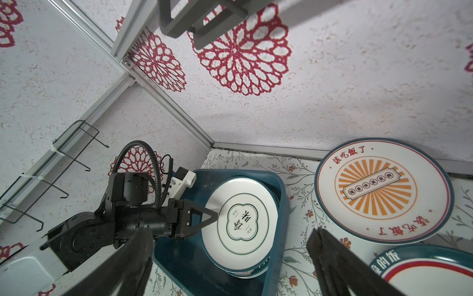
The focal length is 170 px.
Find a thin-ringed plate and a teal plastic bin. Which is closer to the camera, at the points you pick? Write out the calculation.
Thin-ringed plate: at (385, 191), depth ≈ 27.9 cm
Teal plastic bin: at (181, 258), depth ≈ 45.4 cm
Comparison: 27.9 < 45.4
Closer to the camera: thin-ringed plate
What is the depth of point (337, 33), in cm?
21.9
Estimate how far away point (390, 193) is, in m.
0.274
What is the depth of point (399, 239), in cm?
23.4
